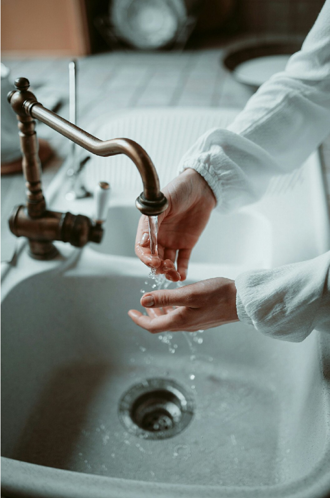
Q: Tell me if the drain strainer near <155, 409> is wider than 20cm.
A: no
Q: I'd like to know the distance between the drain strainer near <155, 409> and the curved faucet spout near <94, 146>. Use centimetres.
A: A string stretched from the drain strainer near <155, 409> to the curved faucet spout near <94, 146> would measure 53.9cm.
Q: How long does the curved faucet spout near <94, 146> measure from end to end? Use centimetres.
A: The object referred to as the curved faucet spout near <94, 146> is roughly 20.2cm long.
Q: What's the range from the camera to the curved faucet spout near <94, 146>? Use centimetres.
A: The depth of the curved faucet spout near <94, 146> is 76.2cm.
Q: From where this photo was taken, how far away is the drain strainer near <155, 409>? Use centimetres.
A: In this image, the depth of the drain strainer near <155, 409> is roughly 114.8cm.
